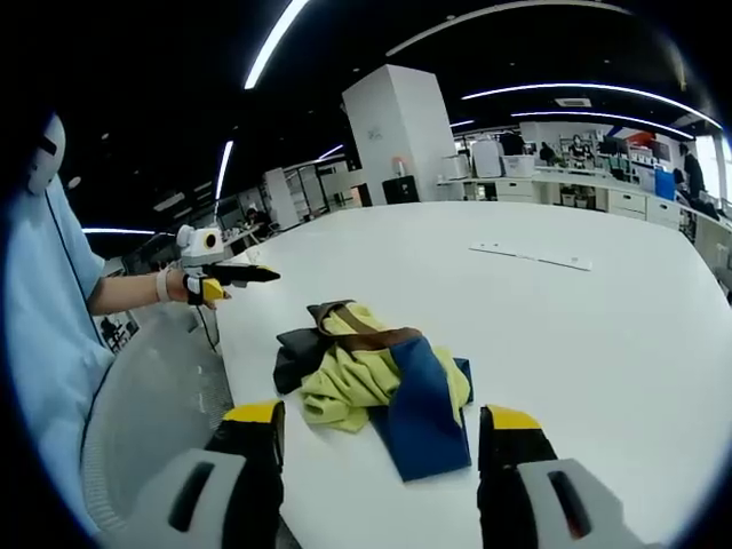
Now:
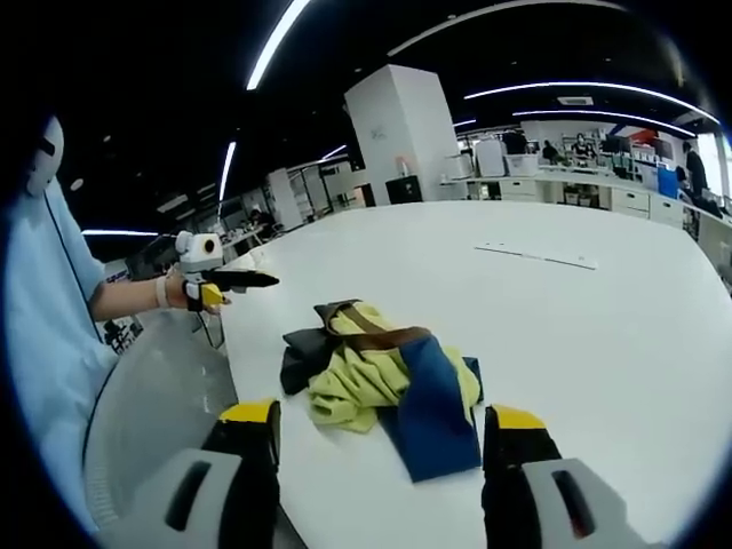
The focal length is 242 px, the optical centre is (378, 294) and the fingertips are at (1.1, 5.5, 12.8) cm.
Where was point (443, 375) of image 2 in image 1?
[433, 375]
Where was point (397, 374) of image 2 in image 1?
[388, 374]
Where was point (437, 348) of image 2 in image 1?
[427, 349]
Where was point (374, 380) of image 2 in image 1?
[365, 380]
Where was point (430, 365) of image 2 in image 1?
[420, 366]
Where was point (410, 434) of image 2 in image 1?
[399, 434]
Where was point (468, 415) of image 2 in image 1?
[457, 416]
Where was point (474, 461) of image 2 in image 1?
[463, 461]
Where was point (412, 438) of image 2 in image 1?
[402, 438]
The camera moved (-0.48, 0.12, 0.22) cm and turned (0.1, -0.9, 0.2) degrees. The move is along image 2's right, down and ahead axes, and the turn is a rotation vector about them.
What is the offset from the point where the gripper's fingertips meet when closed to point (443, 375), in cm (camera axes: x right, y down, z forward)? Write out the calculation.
Same point in image 1: (433, 375)
Lens distortion: small
Without the rotation = (433, 375) rotated by (-0.1, 0.9, -0.2) degrees = (437, 376)
Parallax in x = 437 − 443 = -6 px, too small to triangulate
Depth ≈ 17.5 cm
Right of the camera ≈ 5.0 cm
Down from the camera ≈ 6.3 cm
From the fingertips = (right, down, depth) − fingertips = (5.0, 6.3, 17.5) − (1.1, 5.5, 12.8) = (3.9, 0.8, 4.7) cm
Between the fingers? no
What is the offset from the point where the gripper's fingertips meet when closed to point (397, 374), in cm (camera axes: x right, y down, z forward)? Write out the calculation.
Same point in image 1: (388, 374)
Lens distortion: small
Without the rotation = (388, 374) rotated by (-0.1, 0.9, -0.2) degrees = (392, 374)
Parallax in x = 392 − 397 = -5 px, too small to triangulate
Depth ≈ 21.6 cm
Right of the camera ≈ 1.7 cm
Down from the camera ≈ 7.5 cm
From the fingertips = (right, down, depth) − fingertips = (1.7, 7.5, 21.6) − (1.1, 5.5, 12.8) = (0.6, 2.0, 8.8) cm
Between the fingers? no
